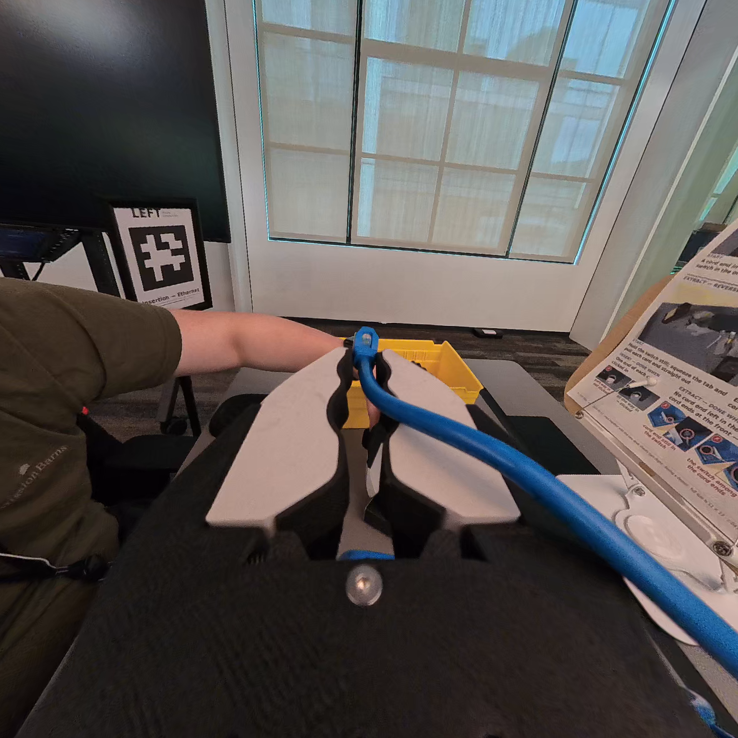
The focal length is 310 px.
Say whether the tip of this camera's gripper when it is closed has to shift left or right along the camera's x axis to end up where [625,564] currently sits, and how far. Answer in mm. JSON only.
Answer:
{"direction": "right", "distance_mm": 46}

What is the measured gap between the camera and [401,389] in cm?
10.2

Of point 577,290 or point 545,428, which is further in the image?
point 577,290

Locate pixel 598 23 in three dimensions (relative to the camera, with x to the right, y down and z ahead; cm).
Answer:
(170.5, -256.7, 229.9)

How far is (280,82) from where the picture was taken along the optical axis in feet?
7.573

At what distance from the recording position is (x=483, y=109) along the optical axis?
2.482 m

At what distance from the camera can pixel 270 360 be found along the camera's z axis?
48.6 centimetres

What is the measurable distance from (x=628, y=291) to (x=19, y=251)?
4.289m

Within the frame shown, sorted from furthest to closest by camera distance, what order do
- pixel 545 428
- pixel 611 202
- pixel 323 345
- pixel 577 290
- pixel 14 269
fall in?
pixel 577 290 > pixel 611 202 > pixel 14 269 > pixel 545 428 > pixel 323 345

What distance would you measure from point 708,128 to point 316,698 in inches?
158.33

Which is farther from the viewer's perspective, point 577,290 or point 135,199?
point 577,290

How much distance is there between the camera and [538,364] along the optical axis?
2699 mm

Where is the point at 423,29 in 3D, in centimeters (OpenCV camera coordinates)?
(39.0, -245.4, 223.7)

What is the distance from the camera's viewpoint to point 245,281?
2.663 meters

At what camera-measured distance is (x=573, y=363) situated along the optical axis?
2767 mm

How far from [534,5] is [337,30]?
1428 mm

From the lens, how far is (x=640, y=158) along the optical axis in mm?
2654

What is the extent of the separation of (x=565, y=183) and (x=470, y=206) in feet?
2.831

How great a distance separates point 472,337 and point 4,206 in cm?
319.5

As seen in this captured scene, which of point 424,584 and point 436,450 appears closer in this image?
point 424,584

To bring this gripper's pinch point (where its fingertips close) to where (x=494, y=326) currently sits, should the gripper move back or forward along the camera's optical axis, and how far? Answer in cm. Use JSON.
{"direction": "forward", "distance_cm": 312.9}

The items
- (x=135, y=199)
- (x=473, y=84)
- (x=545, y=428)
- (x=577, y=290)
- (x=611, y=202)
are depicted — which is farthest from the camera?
(x=577, y=290)

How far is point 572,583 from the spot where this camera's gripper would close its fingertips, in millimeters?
108

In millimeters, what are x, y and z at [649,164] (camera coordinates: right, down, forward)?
(2341, -1709, 2585)

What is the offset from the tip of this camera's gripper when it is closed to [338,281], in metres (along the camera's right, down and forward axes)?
(-0.284, -0.821, 2.784)

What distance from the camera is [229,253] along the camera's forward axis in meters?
2.352

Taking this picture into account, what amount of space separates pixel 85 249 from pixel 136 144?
1.791 ft
